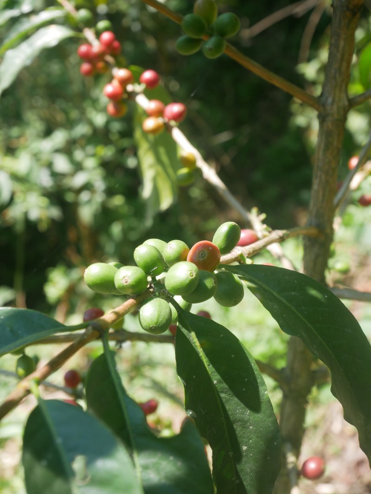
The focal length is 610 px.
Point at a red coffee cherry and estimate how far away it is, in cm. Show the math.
Location: (204, 255)
Edge pixels: (190, 249), (219, 261)
Size in pixels = √((219 − 190)² + (261 − 249)²) = 31 px
Real size ≈ 1.3 cm
Depth = focal length × real size ÷ size in pixels = 610 × 1.3 ÷ 31 = 25.6 cm
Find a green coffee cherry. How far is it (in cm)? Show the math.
Location: (155, 316)
Edge pixels: (151, 333), (159, 298)
Size in pixels = √((159 − 151)² + (333 − 298)²) = 36 px
Real size ≈ 1.4 cm
Depth = focal length × real size ÷ size in pixels = 610 × 1.4 ÷ 36 = 23.7 cm
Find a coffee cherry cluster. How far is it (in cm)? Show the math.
Location: (173, 276)
Edge pixels: (90, 288), (236, 276)
Size in pixels = √((236 − 90)² + (288 − 276)²) = 146 px
Real size ≈ 6.3 cm
Depth = focal length × real size ÷ size in pixels = 610 × 6.3 ÷ 146 = 26.3 cm
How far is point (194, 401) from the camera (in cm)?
25.3
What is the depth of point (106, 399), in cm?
23.2
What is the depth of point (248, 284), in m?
0.274
